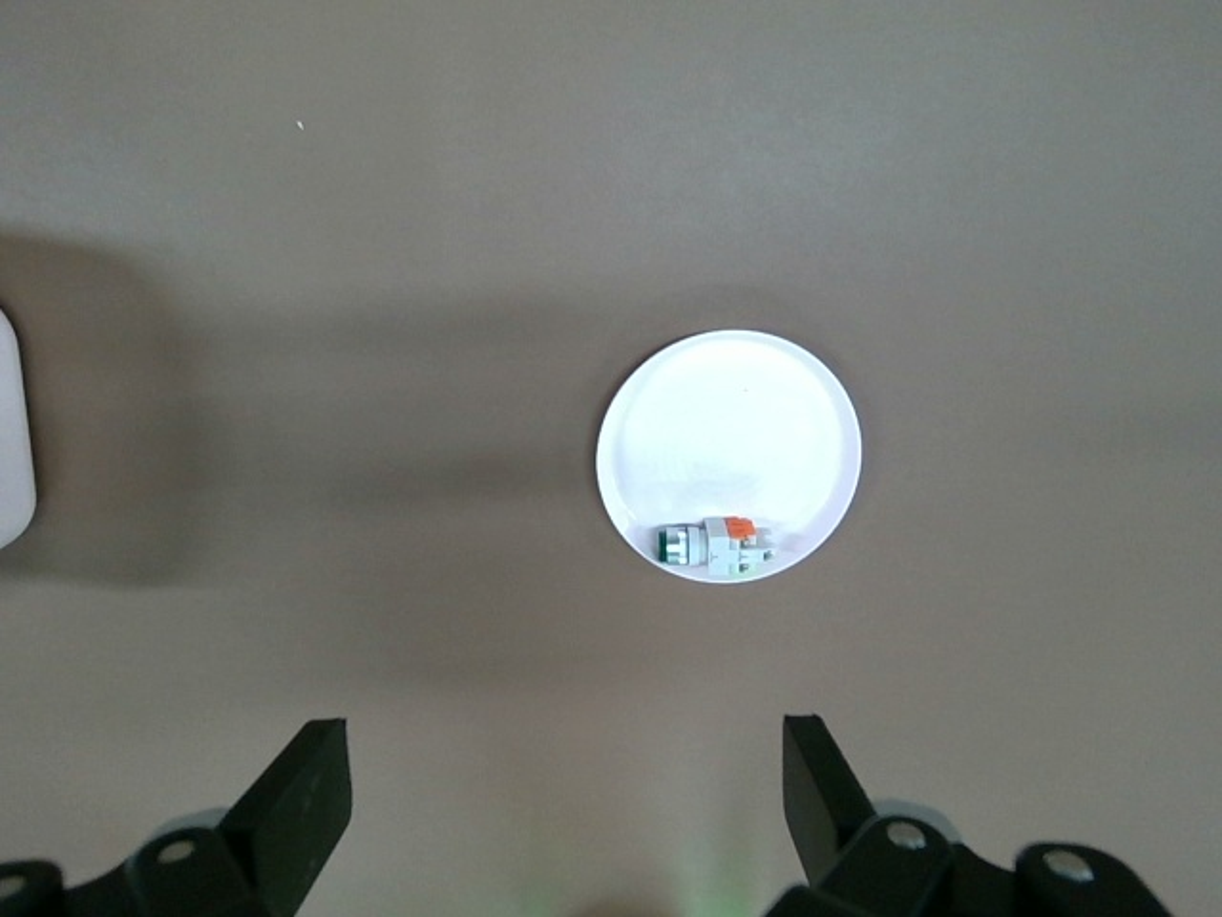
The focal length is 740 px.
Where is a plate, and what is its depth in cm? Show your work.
Location: (732, 425)
Edges: (596, 457), (860, 457)
Size in pixels = 860 − 596 = 264 px
True size ≈ 18.5 cm
Depth = focal length × true size / size in pixels = 740 × 18.5 / 264 = 51.9 cm
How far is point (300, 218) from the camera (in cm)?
48.7
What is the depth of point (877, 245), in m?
0.491
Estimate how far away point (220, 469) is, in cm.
54.0
